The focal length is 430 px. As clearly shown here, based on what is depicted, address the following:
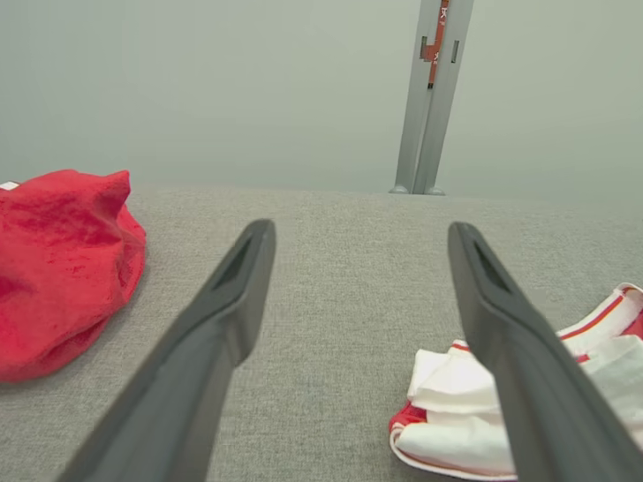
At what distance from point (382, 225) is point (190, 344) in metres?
0.332

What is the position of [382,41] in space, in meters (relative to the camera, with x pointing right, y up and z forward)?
(0.094, 0.311, 0.645)

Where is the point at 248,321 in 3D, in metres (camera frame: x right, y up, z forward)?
(-0.014, -0.016, 0.087)

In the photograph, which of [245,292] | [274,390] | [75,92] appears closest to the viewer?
[245,292]

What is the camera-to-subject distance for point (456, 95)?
27.21 inches

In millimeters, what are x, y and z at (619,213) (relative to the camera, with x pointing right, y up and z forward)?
(336, 31, 460)

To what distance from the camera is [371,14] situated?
24.63 inches

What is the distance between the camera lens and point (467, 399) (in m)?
0.206

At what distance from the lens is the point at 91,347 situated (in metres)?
0.263

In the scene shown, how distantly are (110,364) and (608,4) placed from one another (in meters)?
0.803

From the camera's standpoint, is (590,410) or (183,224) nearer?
(590,410)

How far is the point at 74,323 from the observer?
0.240 m

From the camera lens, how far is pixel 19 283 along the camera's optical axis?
23.4 cm

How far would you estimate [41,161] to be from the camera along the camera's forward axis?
74.2 centimetres

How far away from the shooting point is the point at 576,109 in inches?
27.62

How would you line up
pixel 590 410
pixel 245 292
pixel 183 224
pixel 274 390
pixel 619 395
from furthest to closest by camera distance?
pixel 183 224 → pixel 274 390 → pixel 619 395 → pixel 245 292 → pixel 590 410

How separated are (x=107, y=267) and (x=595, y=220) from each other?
17.91 inches

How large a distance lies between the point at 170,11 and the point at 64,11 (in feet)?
0.511

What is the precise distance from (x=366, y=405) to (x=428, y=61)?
589mm

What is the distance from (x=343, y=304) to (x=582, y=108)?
25.73 inches

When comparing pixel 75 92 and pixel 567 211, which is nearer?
pixel 567 211

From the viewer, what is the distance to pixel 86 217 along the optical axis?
0.265 metres

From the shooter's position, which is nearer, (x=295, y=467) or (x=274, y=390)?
(x=295, y=467)
